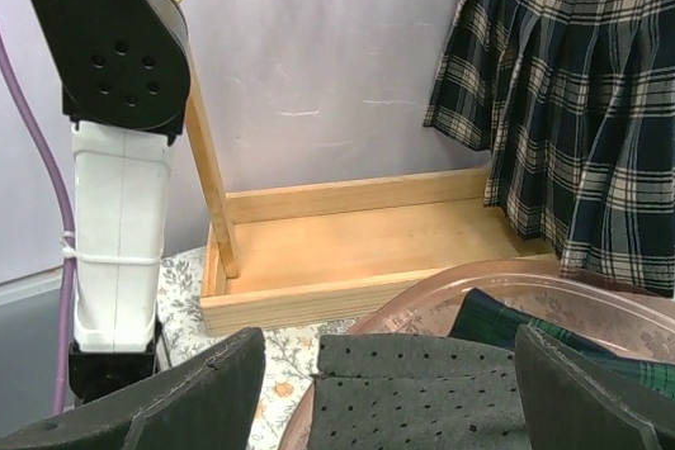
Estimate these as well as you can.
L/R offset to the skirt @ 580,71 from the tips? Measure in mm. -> Close to 185 mm right.
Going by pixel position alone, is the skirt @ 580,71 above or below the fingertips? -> In the image, the skirt @ 580,71 is above the fingertips.
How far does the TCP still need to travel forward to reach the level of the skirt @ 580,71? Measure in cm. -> 38.9 cm in the pointing direction.
